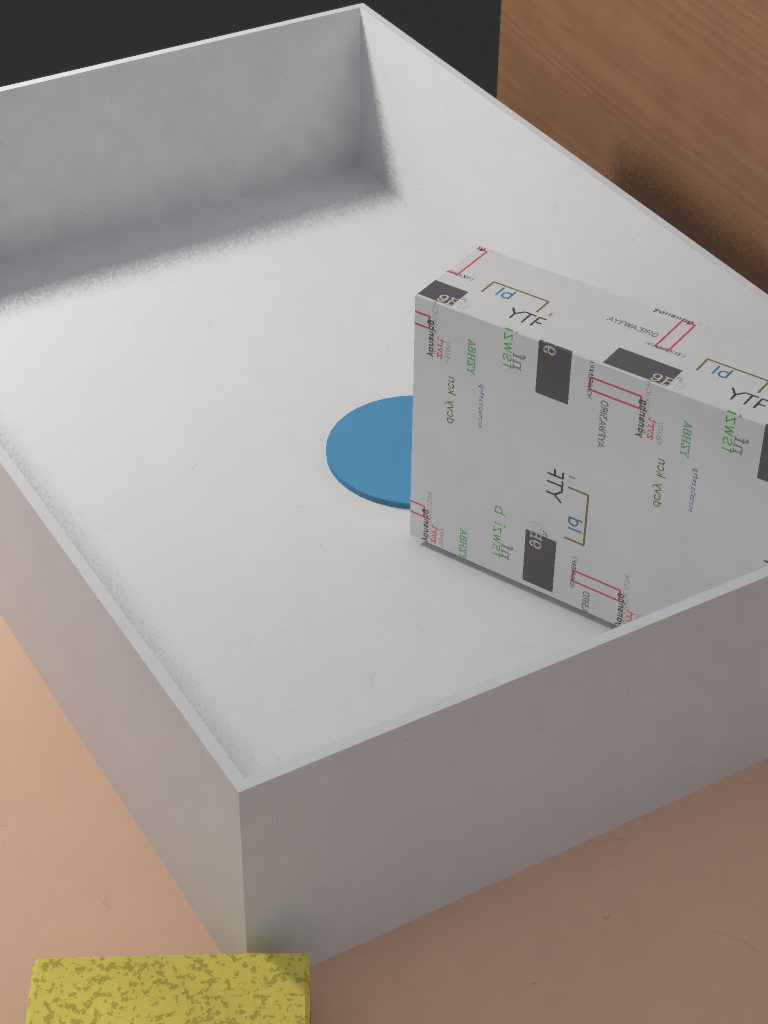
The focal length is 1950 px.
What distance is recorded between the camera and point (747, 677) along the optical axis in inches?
34.32

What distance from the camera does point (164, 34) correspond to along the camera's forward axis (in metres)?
3.14

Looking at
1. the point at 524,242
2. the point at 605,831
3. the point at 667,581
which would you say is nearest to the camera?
the point at 605,831

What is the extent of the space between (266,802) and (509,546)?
0.946 feet

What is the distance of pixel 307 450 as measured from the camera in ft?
3.62

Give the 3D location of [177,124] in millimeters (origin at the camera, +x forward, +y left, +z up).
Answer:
(1271, 134, 252)

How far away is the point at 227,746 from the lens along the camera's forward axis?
0.92m

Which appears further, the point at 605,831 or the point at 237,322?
the point at 237,322

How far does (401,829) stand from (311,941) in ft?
0.20

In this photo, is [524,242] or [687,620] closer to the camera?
[687,620]

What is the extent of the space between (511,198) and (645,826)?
1.519ft

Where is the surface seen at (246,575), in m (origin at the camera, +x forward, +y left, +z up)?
(1.016, 0.071, -0.033)

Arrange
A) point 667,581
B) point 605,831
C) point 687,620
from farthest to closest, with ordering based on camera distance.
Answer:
1. point 667,581
2. point 605,831
3. point 687,620

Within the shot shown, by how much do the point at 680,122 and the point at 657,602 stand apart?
48.7cm

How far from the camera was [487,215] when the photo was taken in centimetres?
123.3

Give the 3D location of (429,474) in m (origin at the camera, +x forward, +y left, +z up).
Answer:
(1.003, -0.023, 0.019)

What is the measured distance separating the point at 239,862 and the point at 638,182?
77.6 centimetres

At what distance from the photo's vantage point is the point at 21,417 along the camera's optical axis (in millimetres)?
1125

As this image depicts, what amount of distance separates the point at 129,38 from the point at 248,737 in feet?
7.86

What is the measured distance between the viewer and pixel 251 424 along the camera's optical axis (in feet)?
3.68

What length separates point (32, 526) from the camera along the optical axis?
34.66 inches

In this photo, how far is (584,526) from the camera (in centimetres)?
95.8
